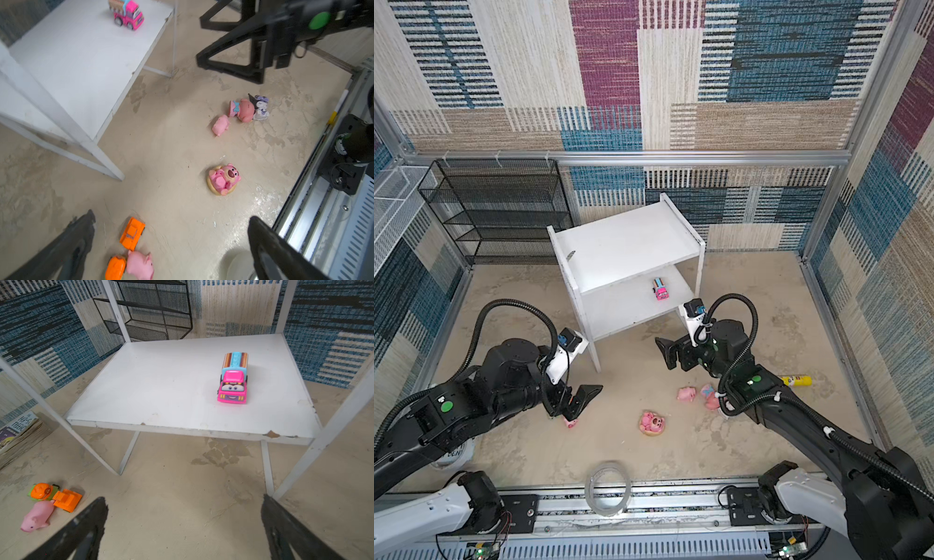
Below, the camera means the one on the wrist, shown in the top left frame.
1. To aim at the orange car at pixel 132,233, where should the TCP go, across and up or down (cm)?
left by 6.1 and down by 16.3
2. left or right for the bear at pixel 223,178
right
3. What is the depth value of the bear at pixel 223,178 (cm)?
29.9
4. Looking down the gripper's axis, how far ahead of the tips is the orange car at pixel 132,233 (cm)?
10.2
